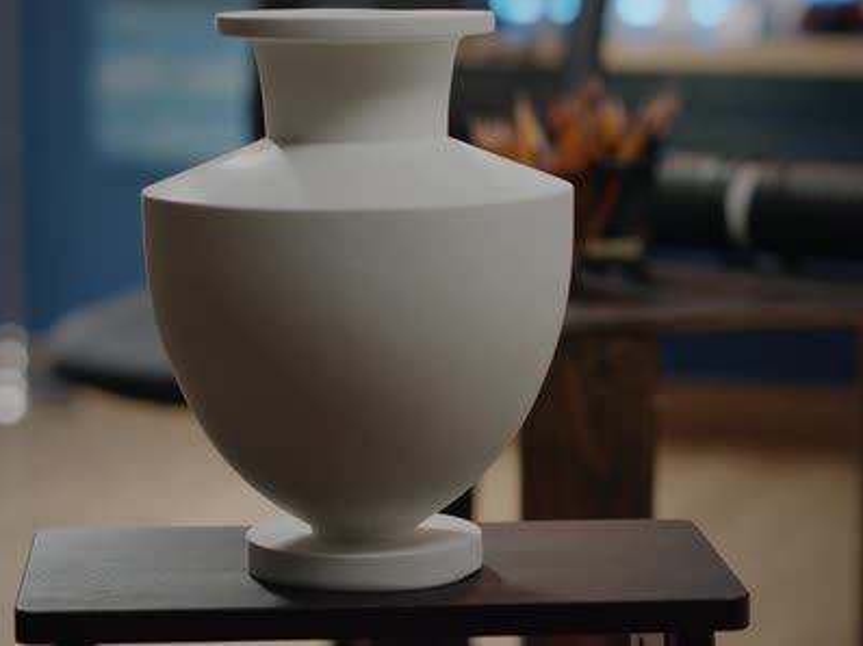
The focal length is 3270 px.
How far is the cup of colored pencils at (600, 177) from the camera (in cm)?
273.6
